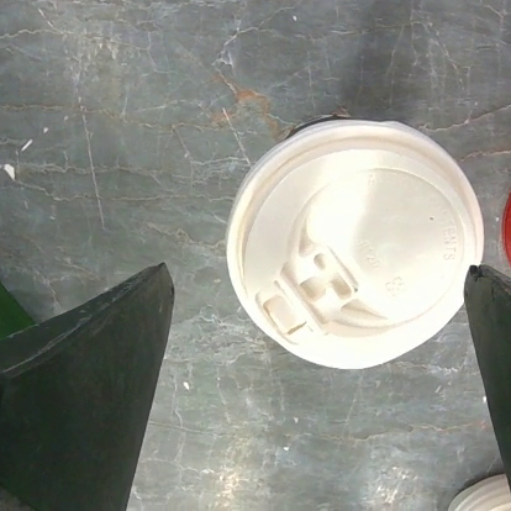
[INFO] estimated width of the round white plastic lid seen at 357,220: 8.7 cm
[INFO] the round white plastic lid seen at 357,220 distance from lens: 17.5 cm
